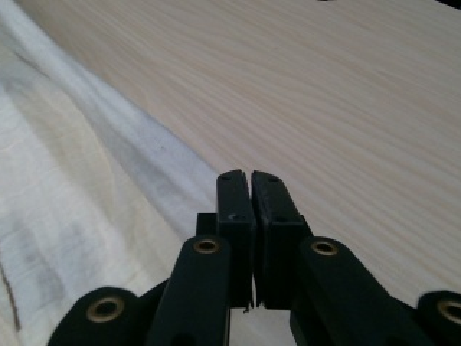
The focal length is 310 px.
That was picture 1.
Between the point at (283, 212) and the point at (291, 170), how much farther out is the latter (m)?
roughly 0.12m

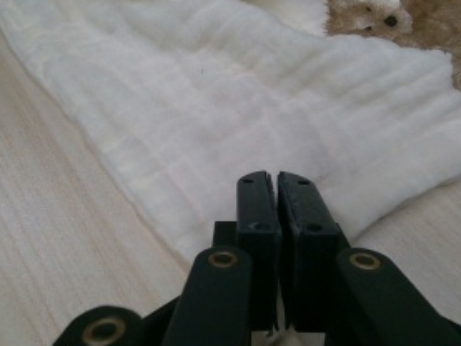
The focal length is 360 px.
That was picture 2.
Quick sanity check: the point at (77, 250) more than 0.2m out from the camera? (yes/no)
no

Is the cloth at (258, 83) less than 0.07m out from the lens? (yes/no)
no

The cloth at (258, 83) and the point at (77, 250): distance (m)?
roughly 0.09m

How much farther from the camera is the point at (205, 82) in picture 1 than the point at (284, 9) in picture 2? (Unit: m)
0.09m

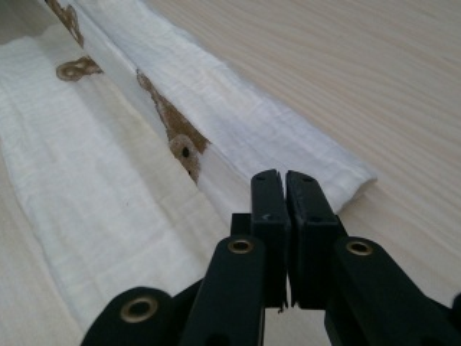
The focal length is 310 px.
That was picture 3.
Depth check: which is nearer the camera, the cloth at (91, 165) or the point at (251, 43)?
the cloth at (91, 165)

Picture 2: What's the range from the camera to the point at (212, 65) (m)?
roughly 0.14m

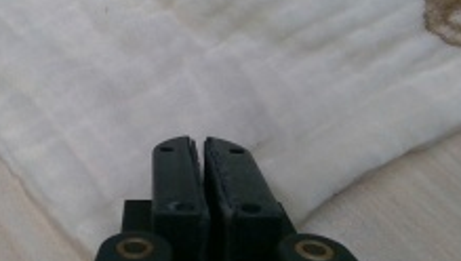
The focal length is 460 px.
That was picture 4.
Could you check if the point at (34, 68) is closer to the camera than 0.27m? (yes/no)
yes

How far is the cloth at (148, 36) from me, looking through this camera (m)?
roughly 0.13m

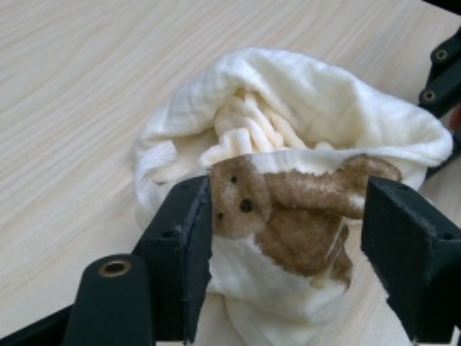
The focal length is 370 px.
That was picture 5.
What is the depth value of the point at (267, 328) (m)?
roughly 0.14m

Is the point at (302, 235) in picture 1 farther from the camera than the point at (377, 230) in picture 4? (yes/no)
no

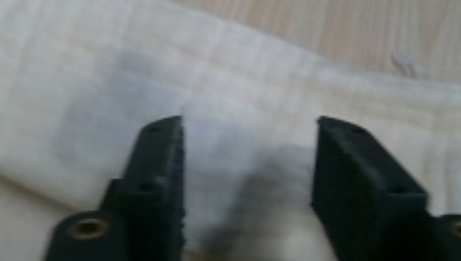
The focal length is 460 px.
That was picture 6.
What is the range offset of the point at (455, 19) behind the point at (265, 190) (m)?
roughly 0.06m

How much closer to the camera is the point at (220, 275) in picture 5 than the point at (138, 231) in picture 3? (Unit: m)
0.04m

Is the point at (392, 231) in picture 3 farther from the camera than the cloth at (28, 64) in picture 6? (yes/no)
yes

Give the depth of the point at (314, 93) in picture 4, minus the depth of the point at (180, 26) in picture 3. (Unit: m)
-0.16m

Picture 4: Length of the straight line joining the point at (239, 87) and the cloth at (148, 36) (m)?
roughly 0.03m

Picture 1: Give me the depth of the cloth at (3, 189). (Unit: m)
roughly 0.17m

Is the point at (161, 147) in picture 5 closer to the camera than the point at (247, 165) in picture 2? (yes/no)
no

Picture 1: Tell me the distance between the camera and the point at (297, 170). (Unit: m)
roughly 0.20m

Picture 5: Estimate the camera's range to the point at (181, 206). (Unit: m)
roughly 0.09m

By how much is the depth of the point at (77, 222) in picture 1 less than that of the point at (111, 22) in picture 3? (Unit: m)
0.11m

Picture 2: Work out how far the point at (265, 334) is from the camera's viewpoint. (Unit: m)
roughly 0.09m

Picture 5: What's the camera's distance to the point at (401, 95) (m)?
roughly 0.25m

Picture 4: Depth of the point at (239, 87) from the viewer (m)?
roughly 0.13m

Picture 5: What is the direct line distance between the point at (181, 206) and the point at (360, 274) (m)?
roughly 0.12m

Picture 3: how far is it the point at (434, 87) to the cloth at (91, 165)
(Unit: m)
roughly 0.26m

